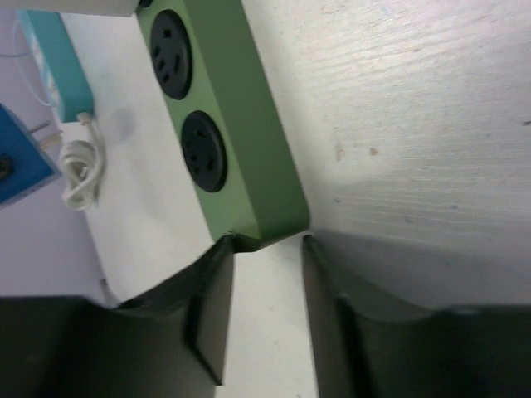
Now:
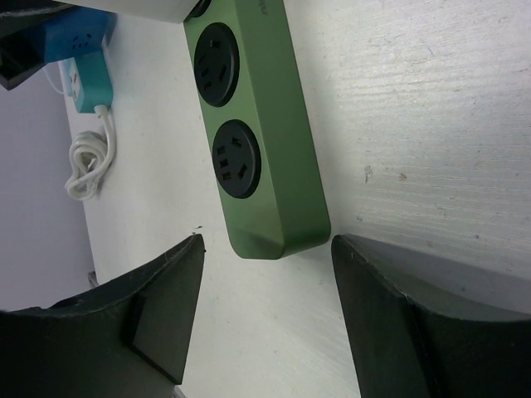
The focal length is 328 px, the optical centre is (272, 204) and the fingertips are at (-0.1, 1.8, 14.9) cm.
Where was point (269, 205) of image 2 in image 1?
[241, 197]
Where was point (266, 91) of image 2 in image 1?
[224, 77]
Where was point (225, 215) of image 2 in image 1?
[203, 211]
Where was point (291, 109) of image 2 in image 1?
[254, 94]
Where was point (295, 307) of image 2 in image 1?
[287, 296]
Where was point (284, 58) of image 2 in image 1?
[241, 39]
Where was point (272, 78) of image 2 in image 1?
[229, 62]
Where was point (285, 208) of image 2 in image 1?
[259, 198]
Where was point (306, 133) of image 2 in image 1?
[274, 117]
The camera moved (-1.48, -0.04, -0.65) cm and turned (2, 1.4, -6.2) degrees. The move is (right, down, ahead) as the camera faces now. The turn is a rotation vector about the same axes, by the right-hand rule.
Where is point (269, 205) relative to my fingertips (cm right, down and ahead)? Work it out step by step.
Same point in image 1: (241, 197)
Lens distortion: small
Without the rotation = (241, 197) rotated by (-2, -1.4, 6.2) degrees = (233, 205)
Parallax in x = 233 − 269 = -36 px
Pixels from centre = 233 − 272 = -39 px
Depth = (focal length × move right − pixels from centre × move ahead) ÷ parallax = (328 × (-1.48) − (-39) × (-0.65)) ÷ (-36) = (-485.44 − 25.35) ÷ (-36) = -510.79 ÷ (-36) = 14.2 cm
Right of the camera = (x − centre x) × depth ÷ focal length = (269 − 272) × 14.2 ÷ 328 = -0.1 cm
Down from the camera = (y − centre y) × depth ÷ focal length = (205 − 204) × 14.2 ÷ 328 = 0.0 cm
Offset = (right, down, depth) − fingertips = (-0.1, 0.0, 14.2) − (-0.1, 1.8, 14.9) = (0.0, -1.8, -0.7) cm
Between the fingers? maybe
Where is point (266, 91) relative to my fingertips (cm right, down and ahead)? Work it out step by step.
Same point in image 1: (224, 77)
Lens distortion: small
Without the rotation = (224, 77) rotated by (-2, -1.4, 6.2) degrees = (230, 85)
Parallax in x = 230 − 266 = -36 px
Pixels from centre = 230 − 272 = -42 px
Depth = (focal length × move right − pixels from centre × move ahead) ÷ parallax = (328 × (-1.48) − (-42) × (-0.65)) ÷ (-36) = (-485.44 − 27.3) ÷ (-36) = -512.74 ÷ (-36) = 14.2 cm
Right of the camera = (x − centre x) × depth ÷ focal length = (266 − 272) × 14.2 ÷ 328 = -0.3 cm
Down from the camera = (y − centre y) × depth ÷ focal length = (91 − 204) × 14.2 ÷ 328 = -4.9 cm
Offset = (right, down, depth) − fingertips = (-0.3, -4.9, 14.2) − (-0.1, 1.8, 14.9) = (-0.2, -6.7, -0.7) cm
Between the fingers? no
